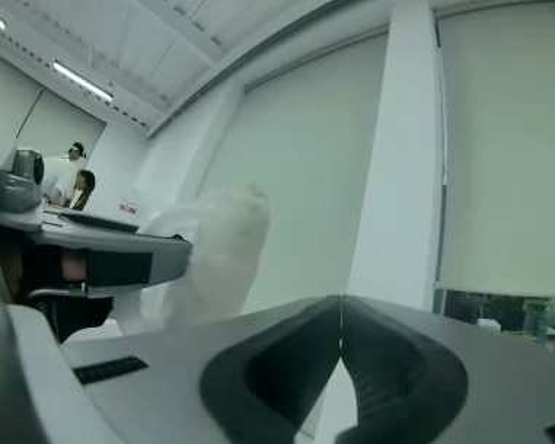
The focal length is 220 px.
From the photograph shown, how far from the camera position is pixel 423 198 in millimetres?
474

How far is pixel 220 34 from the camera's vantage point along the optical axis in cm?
177.7

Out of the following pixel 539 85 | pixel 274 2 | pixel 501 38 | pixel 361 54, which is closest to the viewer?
pixel 539 85

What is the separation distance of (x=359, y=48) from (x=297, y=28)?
62.4cm

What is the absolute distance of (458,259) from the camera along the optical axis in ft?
1.60

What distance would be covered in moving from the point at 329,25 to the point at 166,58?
228.8cm

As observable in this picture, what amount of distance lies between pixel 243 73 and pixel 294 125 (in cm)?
111.0

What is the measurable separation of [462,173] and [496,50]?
65.5cm

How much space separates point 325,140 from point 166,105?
3550 millimetres

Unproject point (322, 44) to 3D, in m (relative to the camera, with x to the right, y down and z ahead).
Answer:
(0.247, -1.265, 1.251)

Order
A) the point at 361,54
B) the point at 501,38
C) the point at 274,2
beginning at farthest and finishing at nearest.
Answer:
the point at 274,2, the point at 361,54, the point at 501,38

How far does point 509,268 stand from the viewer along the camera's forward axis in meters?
0.38

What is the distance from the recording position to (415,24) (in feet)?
1.99

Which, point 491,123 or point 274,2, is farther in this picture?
point 274,2

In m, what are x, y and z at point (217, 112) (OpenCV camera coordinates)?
(-0.583, -0.959, 1.900)

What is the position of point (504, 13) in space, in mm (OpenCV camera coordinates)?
(1027, -1017, 387)

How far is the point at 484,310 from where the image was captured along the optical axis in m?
0.42

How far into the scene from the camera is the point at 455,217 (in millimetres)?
516

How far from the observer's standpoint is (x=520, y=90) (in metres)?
0.37

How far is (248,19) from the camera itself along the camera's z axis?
1510 millimetres

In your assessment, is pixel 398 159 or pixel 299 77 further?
pixel 299 77

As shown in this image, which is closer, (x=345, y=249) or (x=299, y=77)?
(x=345, y=249)

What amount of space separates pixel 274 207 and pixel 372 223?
25.21 inches
